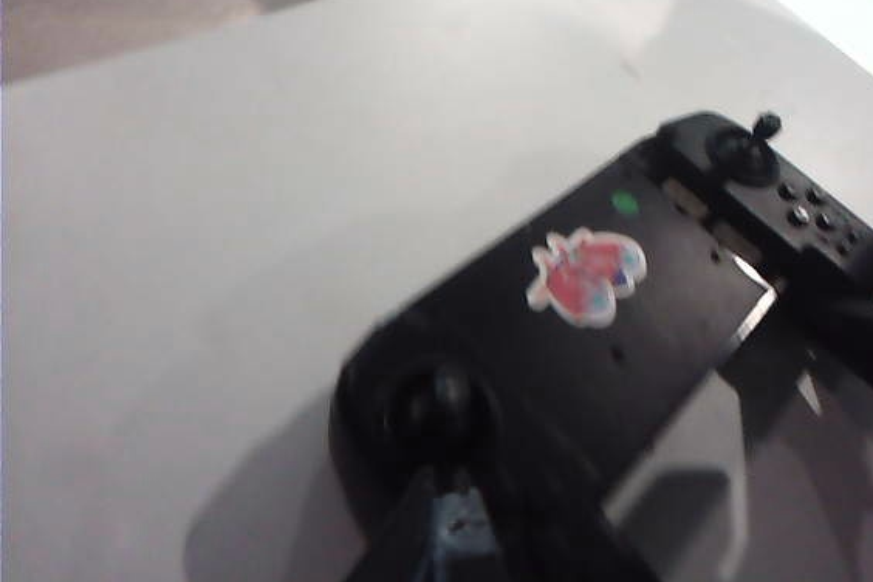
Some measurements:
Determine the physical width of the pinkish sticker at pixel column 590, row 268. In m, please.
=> 0.034 meters.
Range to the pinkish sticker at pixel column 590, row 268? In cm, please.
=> 24.1 centimeters.
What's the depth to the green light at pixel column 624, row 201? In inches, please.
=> 10.5 inches.
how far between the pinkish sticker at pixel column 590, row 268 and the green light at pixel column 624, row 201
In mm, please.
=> 38 millimeters.
